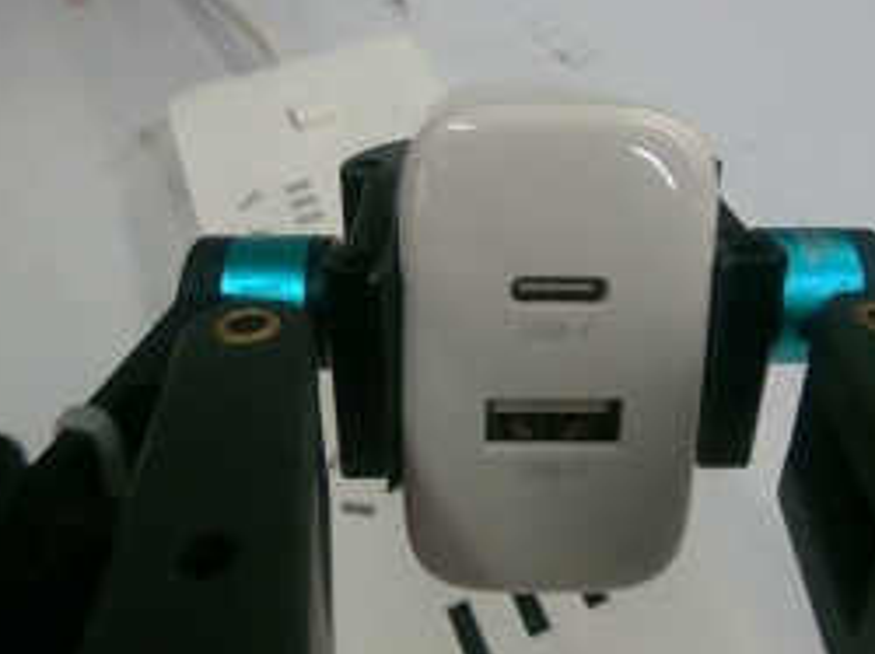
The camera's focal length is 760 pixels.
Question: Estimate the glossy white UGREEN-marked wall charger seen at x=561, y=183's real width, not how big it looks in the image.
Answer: approx. 3.2cm

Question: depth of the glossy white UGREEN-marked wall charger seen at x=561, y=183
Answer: approx. 7.8cm

